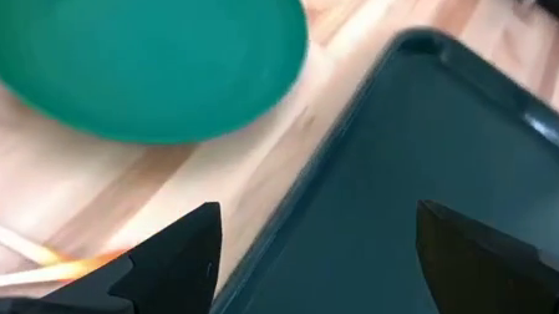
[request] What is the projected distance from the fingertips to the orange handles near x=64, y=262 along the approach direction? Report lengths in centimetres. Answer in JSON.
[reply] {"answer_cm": 11.7}
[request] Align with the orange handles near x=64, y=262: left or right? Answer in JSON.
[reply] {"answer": "left"}
